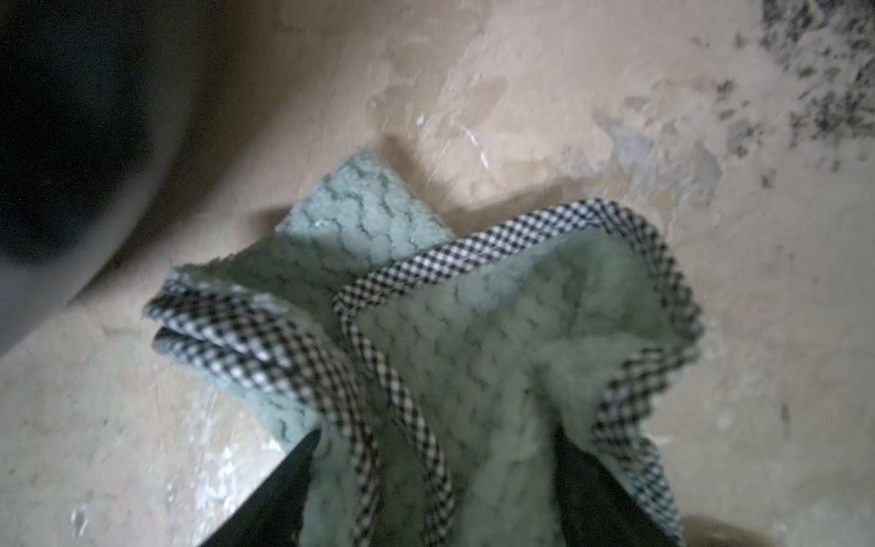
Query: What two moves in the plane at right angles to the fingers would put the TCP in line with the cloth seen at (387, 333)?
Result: Left: 1.6 cm; up: 3.0 cm.
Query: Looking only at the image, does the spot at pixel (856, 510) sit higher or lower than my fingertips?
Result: Lower.
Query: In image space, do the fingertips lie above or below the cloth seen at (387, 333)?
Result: Below.
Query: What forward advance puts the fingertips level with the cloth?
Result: 1.4 cm.
